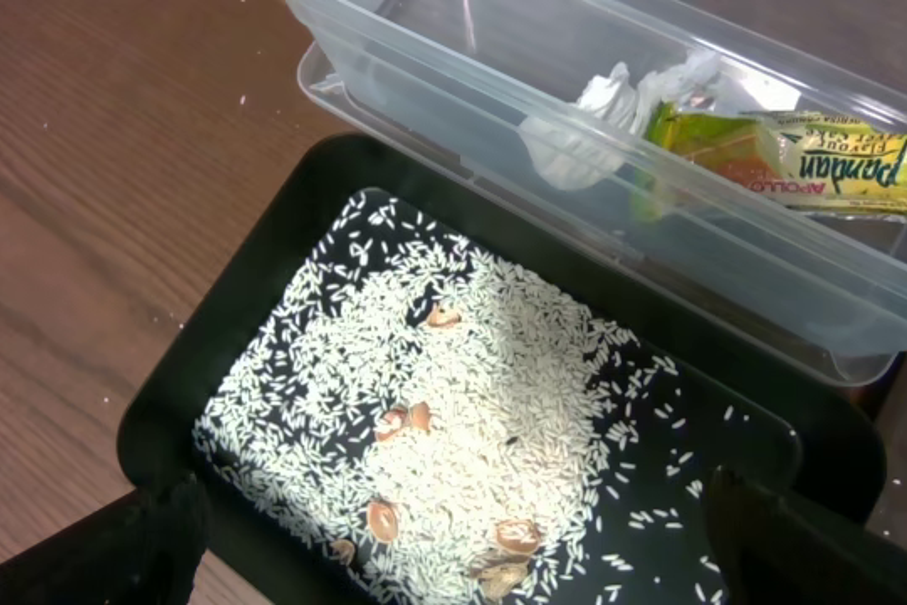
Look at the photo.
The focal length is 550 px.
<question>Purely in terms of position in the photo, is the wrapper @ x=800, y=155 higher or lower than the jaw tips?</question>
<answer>higher</answer>
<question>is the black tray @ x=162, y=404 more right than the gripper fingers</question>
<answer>no</answer>
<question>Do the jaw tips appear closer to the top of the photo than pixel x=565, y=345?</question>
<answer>no</answer>
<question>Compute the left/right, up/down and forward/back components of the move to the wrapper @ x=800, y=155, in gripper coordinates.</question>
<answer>16.1 centimeters right / 2.4 centimeters up / 18.4 centimeters forward</answer>
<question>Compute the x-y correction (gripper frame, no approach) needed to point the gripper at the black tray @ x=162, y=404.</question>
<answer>13.4 centimeters left / 8.1 centimeters down</answer>
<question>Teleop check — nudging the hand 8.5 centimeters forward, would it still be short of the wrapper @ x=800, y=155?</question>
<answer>yes</answer>
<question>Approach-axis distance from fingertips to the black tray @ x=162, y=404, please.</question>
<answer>13.5 centimeters</answer>
